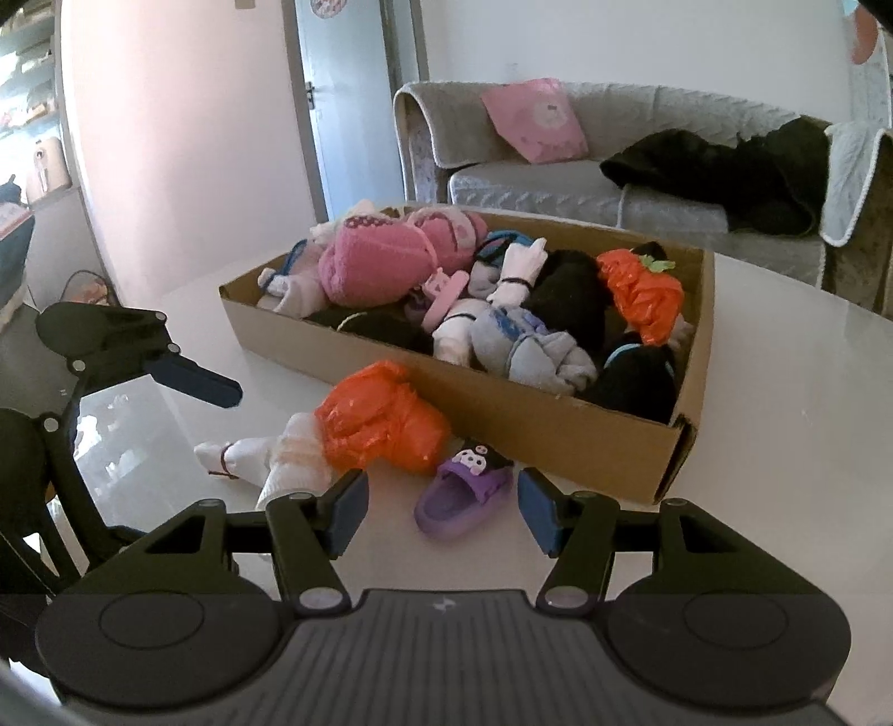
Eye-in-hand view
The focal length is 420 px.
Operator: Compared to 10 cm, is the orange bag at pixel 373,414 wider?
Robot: Nope.
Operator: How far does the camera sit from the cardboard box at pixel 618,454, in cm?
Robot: 15.0
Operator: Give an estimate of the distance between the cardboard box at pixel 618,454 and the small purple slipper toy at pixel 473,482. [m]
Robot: 0.058
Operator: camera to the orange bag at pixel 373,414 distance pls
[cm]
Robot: 17.6
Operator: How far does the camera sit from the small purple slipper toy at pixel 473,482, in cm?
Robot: 15.7
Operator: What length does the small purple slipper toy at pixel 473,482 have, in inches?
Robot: 1.7
